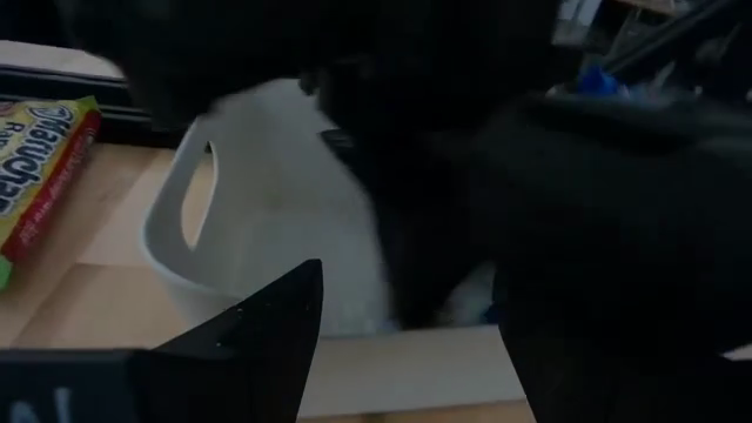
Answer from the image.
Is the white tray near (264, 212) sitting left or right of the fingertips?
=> Confirmed: left.
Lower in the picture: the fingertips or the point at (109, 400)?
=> In the picture, the point at (109, 400) appears lower than the fingertips.
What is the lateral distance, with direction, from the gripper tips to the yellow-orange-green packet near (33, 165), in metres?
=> 0.181 metres to the left, roughly.
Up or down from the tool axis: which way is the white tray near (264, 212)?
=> Move down.
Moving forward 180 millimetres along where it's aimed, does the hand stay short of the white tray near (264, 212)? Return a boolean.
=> false
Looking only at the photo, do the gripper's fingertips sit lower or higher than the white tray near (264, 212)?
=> In the photo, the gripper's fingertips appear lower than the white tray near (264, 212).
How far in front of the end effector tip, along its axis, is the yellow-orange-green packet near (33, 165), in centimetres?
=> Close to 8.6 centimetres.
